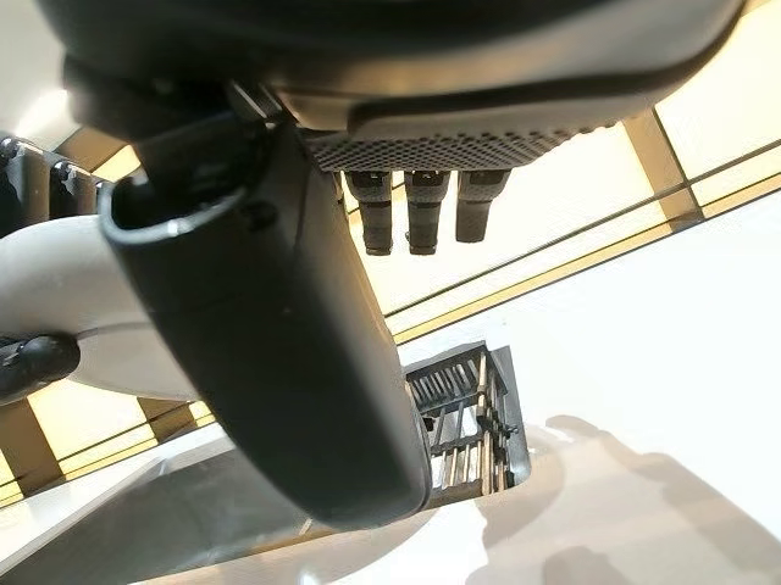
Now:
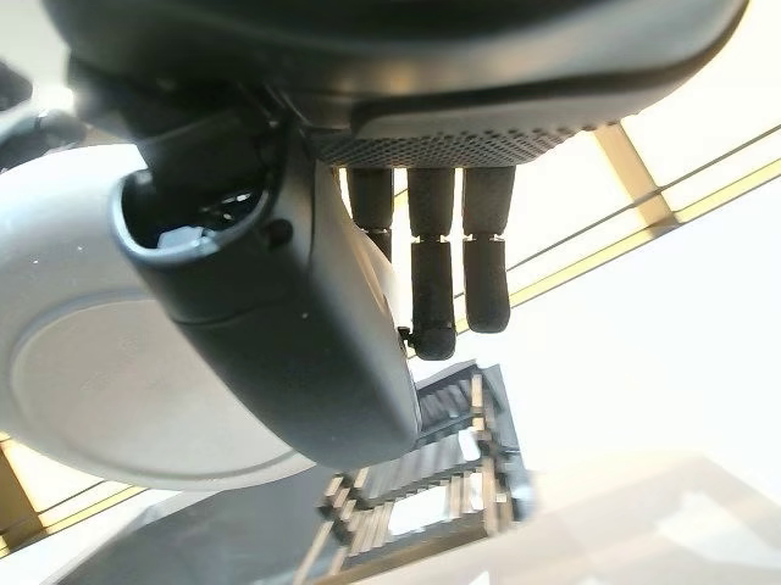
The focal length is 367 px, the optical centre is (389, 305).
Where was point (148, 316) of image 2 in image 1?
hidden
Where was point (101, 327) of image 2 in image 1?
hidden
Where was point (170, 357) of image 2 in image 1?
hidden
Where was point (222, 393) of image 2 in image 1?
hidden
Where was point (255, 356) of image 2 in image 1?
on the gripper
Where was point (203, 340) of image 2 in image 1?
on the gripper
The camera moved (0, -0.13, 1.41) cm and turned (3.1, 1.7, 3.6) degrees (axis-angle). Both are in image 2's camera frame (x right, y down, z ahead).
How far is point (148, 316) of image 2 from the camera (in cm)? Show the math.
In image 1: hidden, so can't triangulate
Estimated depth: about 11.5 cm
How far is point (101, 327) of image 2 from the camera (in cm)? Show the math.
In image 1: hidden, so can't triangulate
Estimated depth: about 11.3 cm
